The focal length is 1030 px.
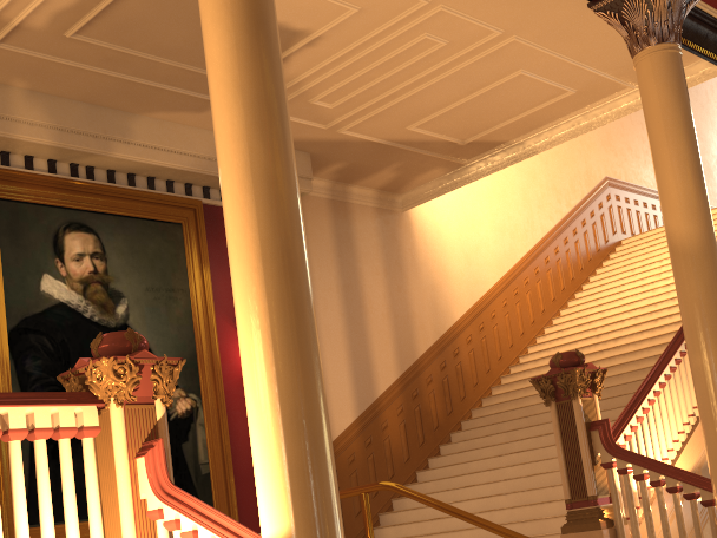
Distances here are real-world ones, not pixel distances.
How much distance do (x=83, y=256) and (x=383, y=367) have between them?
4282mm

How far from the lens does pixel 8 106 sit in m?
9.03

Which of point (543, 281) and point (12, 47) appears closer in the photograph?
point (12, 47)

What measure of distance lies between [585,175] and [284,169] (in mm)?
13382

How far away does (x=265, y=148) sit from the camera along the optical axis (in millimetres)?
4566

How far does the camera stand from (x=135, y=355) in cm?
519

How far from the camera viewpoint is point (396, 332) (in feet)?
42.0

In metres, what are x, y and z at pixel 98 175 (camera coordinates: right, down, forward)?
(-2.50, -0.88, 10.02)

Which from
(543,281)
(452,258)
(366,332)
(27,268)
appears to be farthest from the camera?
(543,281)

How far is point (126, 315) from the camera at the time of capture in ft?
31.9

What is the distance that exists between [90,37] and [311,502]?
18.2ft

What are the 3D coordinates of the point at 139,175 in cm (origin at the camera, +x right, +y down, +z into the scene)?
(-217, -91, 1035)

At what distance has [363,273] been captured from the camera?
41.6 ft

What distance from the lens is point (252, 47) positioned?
4.69 metres

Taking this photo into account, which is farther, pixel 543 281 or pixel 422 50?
pixel 543 281

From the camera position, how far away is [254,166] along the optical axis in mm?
4534

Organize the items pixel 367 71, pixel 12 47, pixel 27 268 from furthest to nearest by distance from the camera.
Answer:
pixel 367 71
pixel 27 268
pixel 12 47

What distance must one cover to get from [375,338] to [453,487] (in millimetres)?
2102

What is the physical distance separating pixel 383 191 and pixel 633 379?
12.9 ft

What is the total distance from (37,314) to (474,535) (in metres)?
4.73

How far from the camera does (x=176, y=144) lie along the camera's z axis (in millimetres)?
10253

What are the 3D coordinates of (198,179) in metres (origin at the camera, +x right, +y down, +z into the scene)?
(-1.64, -0.90, 10.71)
